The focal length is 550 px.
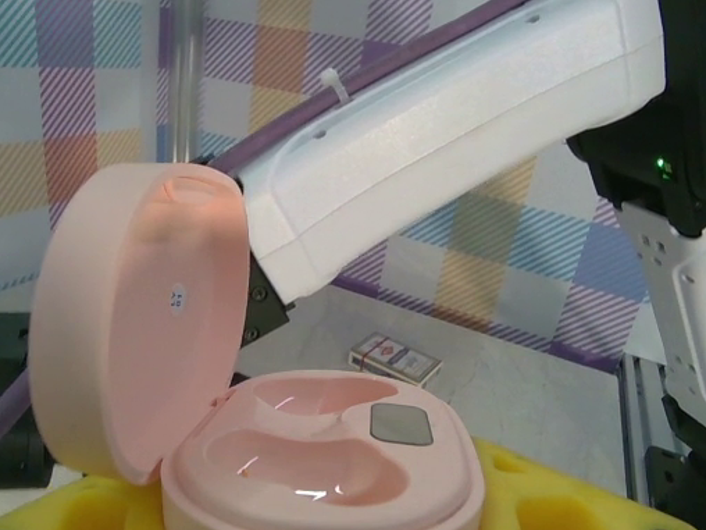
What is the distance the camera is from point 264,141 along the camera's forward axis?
0.212 meters

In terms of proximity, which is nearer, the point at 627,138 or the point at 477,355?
the point at 627,138

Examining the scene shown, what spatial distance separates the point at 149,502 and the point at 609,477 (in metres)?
0.541

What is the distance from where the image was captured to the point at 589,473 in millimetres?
510

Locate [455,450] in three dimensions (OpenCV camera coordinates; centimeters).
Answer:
(1.3, 2.3, 7.0)

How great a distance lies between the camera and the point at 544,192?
73.3cm

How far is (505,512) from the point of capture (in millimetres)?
65

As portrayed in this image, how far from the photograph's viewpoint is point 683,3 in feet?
0.650

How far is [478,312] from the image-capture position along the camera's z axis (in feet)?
2.669

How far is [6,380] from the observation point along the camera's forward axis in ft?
0.644

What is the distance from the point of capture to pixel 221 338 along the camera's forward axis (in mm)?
95

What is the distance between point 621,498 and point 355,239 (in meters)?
0.147

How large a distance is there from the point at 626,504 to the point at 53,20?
779mm

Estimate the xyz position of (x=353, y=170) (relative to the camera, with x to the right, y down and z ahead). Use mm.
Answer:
(0, -34, 199)

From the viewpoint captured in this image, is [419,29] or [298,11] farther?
[298,11]

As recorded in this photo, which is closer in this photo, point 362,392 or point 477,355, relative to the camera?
point 362,392

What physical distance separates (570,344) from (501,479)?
76.2 centimetres

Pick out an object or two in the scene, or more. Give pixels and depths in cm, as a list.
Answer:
- lid [136,309]: 6.6 cm
- open pink charging case [324,469]: 6.4 cm
